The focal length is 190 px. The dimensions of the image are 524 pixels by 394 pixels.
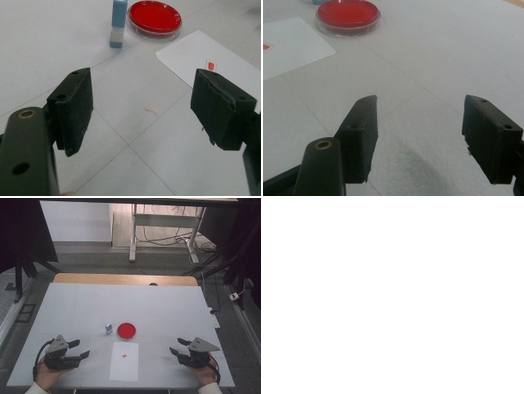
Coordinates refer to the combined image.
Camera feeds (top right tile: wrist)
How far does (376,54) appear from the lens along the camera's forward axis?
21.5cm

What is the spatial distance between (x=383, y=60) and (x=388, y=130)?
0.09 m

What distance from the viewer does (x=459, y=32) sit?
0.853ft

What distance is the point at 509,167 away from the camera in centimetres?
6.8

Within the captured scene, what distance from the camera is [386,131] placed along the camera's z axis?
149mm

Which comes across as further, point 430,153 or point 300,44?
point 300,44

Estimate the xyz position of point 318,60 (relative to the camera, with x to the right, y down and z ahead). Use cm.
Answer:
(-7.6, -3.8, 20.2)

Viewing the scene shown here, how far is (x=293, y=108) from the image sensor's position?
160mm

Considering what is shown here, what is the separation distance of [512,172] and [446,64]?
15.6cm

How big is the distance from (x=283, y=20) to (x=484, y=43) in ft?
0.85

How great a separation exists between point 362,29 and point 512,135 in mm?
212

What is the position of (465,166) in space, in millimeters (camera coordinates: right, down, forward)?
(51, 48, 132)

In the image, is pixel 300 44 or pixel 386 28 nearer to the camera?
pixel 300 44

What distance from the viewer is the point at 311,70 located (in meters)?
0.19

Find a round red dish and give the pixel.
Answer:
(348, 14)

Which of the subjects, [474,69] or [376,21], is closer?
[474,69]

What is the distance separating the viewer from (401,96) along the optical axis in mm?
174

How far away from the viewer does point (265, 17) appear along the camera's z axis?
0.26m
